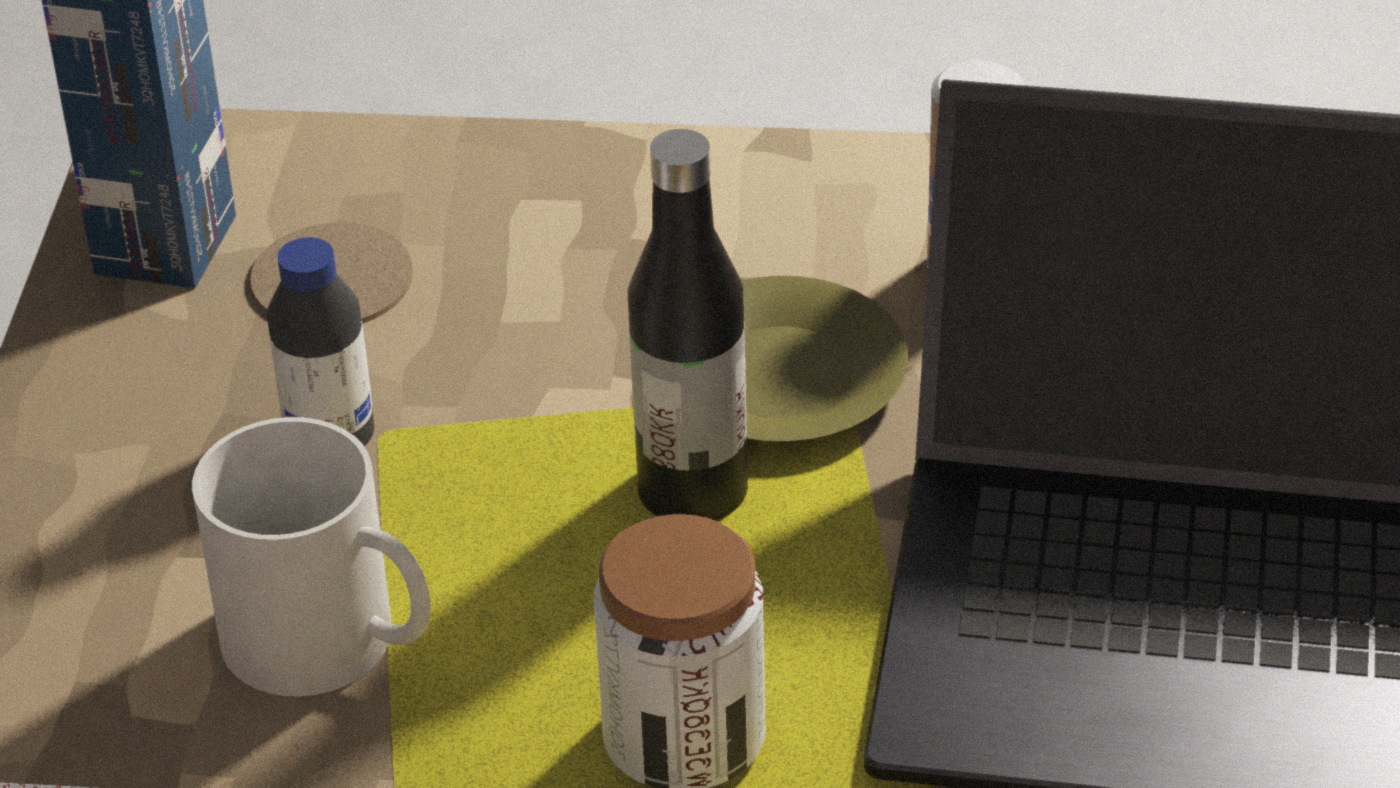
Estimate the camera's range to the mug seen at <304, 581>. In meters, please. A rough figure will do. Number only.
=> 1.6
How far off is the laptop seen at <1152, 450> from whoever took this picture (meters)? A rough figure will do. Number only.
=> 1.8
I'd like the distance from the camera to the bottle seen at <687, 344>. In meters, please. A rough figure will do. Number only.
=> 1.7
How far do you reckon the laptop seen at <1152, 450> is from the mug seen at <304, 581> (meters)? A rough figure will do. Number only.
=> 0.5
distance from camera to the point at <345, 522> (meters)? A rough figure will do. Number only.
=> 1.6
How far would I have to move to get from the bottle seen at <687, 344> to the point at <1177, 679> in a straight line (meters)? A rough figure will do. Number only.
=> 0.3
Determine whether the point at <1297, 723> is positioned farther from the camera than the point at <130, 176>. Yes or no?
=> no
